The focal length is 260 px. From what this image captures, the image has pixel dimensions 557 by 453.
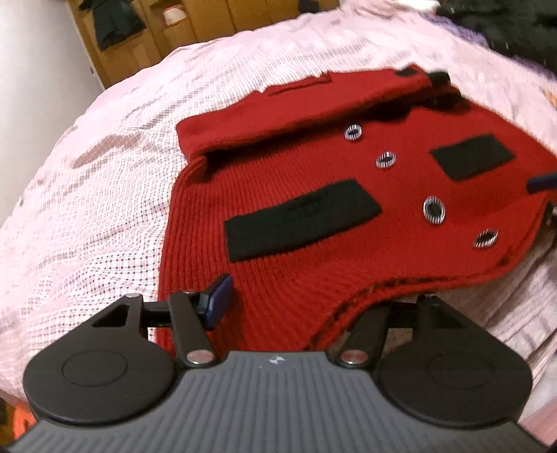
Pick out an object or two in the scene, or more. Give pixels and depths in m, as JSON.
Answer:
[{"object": "pink checked bedsheet", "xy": [104, 209], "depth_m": 0.321}, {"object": "red knit cardigan", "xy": [313, 222], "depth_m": 0.204}]

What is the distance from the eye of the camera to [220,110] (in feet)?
1.35

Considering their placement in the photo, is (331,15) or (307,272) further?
(331,15)

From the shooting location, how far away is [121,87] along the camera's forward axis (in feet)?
3.37

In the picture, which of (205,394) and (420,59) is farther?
(420,59)

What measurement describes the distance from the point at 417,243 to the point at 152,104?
69.4 centimetres

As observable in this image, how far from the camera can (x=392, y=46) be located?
0.54 m

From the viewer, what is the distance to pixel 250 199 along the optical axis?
243 millimetres

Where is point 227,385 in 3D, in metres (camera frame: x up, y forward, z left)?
(-0.038, 0.051, 0.012)

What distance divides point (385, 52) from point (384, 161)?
1.493 ft

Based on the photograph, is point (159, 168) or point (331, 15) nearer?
point (159, 168)

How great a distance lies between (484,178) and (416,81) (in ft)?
0.60

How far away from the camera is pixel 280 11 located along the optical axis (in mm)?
2127

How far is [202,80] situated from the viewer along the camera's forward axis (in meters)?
0.62

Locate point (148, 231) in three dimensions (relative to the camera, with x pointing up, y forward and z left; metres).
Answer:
(-0.010, 0.252, 0.139)

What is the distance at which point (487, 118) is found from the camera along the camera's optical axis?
25.1 centimetres

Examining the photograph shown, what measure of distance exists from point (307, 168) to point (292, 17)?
290.9 centimetres

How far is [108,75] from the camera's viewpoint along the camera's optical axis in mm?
2547
